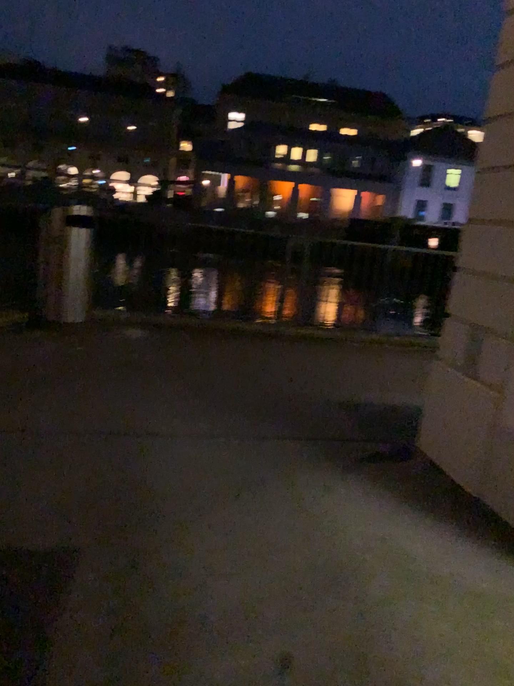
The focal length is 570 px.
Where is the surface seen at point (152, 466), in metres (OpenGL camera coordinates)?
(-0.53, -0.67, -2.90)

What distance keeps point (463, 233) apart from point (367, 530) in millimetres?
1647

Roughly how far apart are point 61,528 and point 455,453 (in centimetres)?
206

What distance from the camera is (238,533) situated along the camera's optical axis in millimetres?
2383

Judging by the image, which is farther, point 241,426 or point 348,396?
point 348,396

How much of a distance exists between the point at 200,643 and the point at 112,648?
27 centimetres

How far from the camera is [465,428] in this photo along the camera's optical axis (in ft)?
9.94

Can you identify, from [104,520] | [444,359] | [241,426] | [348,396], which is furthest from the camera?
[348,396]

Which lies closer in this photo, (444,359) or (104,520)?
(104,520)

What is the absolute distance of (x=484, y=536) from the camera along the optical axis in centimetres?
254

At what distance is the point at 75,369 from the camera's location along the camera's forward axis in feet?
14.1

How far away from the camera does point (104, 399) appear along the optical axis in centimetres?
375

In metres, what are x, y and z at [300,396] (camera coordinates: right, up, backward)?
(0.33, -0.46, -4.27)

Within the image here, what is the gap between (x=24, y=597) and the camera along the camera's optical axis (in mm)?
1928

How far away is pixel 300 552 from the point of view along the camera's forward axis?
7.51 ft

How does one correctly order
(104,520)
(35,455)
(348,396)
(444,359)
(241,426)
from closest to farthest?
(104,520) < (35,455) < (444,359) < (241,426) < (348,396)

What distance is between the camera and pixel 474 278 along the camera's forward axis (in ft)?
9.96

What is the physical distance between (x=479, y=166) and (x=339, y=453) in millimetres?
1773

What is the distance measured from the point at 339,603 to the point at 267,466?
42.9 inches

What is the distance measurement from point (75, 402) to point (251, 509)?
1614 mm

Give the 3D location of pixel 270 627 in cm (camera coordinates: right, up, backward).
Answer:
(5, -96, -187)

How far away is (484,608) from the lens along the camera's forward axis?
206 cm
